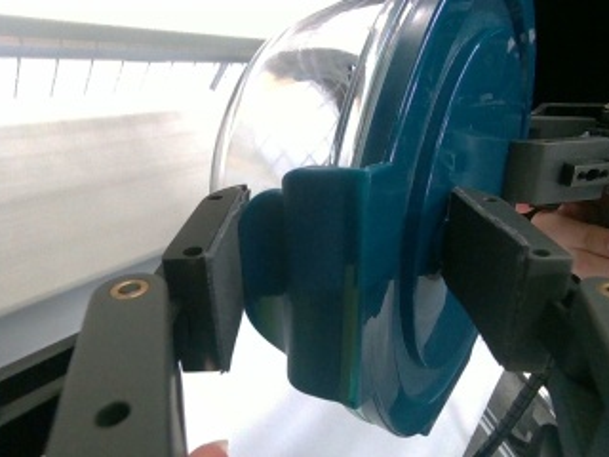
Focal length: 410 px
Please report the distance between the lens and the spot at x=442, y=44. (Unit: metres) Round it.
0.09 metres
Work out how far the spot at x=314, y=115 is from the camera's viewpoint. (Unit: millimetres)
109 millimetres
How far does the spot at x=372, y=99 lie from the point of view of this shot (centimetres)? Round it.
9 centimetres
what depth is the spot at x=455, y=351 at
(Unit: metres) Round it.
0.16 metres
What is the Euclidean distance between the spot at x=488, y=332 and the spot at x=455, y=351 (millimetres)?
71 millimetres
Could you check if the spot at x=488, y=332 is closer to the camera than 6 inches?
Yes
